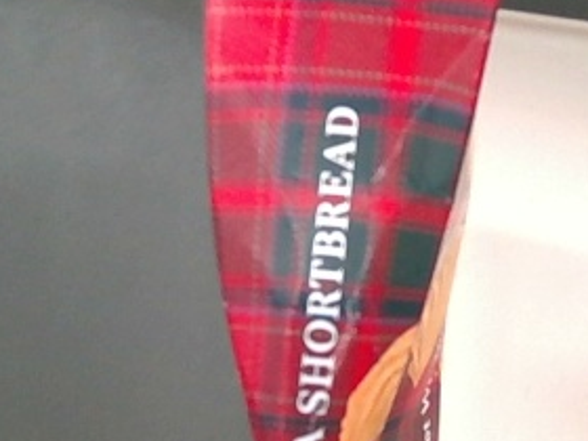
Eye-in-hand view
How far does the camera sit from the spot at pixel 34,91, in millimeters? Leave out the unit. 470
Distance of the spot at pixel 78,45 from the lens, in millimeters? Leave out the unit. 467
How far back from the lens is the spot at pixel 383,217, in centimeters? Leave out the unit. 11.3
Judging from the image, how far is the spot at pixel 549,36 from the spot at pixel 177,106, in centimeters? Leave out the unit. 20.6
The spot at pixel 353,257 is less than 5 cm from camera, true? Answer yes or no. No.
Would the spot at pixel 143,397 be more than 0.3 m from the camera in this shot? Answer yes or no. Yes.
